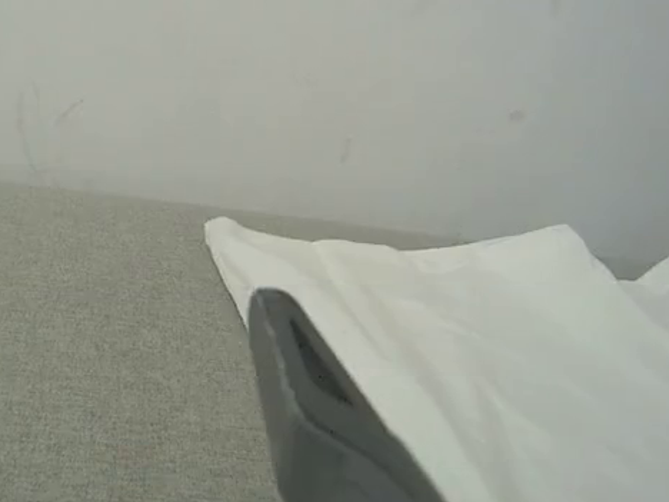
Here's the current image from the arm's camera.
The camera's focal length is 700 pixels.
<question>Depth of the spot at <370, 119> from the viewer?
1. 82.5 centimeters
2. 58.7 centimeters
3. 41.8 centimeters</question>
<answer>2</answer>
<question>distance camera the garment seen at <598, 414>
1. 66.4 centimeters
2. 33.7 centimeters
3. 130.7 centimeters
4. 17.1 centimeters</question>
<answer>2</answer>
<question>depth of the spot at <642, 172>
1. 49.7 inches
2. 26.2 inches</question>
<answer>2</answer>
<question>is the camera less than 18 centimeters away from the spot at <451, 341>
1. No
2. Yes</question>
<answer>1</answer>
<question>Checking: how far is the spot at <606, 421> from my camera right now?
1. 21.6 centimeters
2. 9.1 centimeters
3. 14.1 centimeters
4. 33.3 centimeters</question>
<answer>4</answer>
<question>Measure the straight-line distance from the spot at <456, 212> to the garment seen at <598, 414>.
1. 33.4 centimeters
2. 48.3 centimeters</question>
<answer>1</answer>
